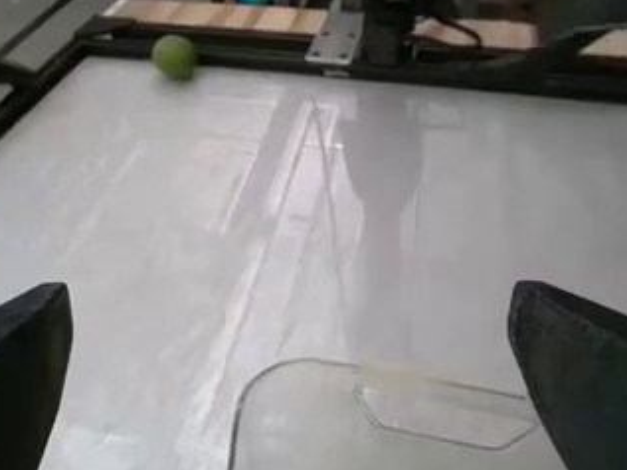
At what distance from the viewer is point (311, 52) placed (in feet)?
2.344

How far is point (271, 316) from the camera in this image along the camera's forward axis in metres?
0.447

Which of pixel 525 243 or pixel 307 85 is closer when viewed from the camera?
pixel 525 243

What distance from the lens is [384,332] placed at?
440mm

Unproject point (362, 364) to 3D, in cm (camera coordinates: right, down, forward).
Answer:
(3.0, 8.2, 42.0)

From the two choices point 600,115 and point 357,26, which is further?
point 357,26

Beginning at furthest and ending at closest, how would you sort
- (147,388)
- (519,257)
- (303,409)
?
1. (519,257)
2. (147,388)
3. (303,409)

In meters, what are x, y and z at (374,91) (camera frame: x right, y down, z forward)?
(0.063, -0.152, 0.684)

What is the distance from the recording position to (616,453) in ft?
0.292

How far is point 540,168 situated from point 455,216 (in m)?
0.107

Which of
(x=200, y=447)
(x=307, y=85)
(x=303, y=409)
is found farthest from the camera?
(x=307, y=85)

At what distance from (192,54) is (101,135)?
15.2 centimetres

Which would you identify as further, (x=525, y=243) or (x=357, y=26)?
(x=357, y=26)

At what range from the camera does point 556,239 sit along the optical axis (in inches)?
20.29

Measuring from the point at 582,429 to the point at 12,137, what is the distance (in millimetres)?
631

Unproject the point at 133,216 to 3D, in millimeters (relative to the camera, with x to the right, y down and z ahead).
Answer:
(-151, -16, 524)

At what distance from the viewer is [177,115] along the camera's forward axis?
25.43 inches

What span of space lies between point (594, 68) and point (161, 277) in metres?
0.509

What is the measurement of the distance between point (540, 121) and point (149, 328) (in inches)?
16.90

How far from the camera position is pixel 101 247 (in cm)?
49.3

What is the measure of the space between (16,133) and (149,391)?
1.170ft

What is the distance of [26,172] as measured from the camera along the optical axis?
1.857 ft

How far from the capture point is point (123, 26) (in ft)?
2.580
